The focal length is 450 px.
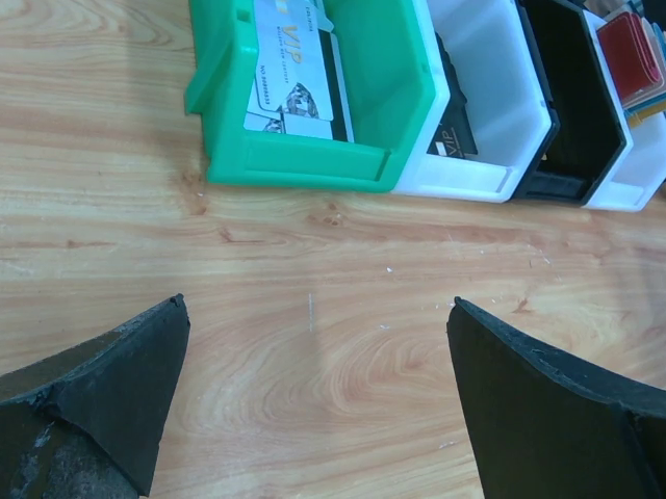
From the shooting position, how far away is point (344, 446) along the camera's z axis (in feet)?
0.829

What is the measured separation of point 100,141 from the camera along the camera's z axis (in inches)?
8.85

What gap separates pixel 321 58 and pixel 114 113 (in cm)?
13.6

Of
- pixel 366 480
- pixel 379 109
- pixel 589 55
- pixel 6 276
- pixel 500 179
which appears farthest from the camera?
pixel 589 55

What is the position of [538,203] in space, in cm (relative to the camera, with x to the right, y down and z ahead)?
(19.9, -4.5, 43.9)

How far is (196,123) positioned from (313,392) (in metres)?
0.168

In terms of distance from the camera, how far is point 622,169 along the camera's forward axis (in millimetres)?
483

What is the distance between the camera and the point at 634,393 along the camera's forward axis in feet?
0.251

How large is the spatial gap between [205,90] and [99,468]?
19.4 cm

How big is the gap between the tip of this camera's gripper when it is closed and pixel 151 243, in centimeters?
11.7

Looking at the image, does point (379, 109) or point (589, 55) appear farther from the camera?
point (589, 55)

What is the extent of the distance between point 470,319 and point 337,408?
0.152 meters

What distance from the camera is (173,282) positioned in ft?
0.739

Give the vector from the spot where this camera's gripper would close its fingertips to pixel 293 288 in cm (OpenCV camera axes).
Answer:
(-1.8, 0.4, 11.4)

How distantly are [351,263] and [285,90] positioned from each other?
11.4 cm

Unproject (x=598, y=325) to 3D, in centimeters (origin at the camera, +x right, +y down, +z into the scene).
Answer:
(25.8, 7.4, 43.8)

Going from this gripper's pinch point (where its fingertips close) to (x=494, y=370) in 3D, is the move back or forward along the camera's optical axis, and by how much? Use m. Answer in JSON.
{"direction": "back", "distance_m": 0.039}

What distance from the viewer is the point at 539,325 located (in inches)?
15.18

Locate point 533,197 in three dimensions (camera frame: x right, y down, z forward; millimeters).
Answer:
(167, -44, 379)

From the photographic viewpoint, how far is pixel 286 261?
265 millimetres

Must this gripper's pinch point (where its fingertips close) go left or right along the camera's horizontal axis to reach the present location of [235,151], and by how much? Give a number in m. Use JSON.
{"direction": "left", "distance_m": 0.044}

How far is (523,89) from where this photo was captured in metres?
0.335

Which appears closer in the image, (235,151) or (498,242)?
(235,151)

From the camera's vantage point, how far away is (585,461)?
0.242ft

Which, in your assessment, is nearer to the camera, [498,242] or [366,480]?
[366,480]

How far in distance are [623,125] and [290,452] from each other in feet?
1.269

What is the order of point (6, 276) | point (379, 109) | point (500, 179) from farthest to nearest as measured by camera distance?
point (500, 179) → point (379, 109) → point (6, 276)
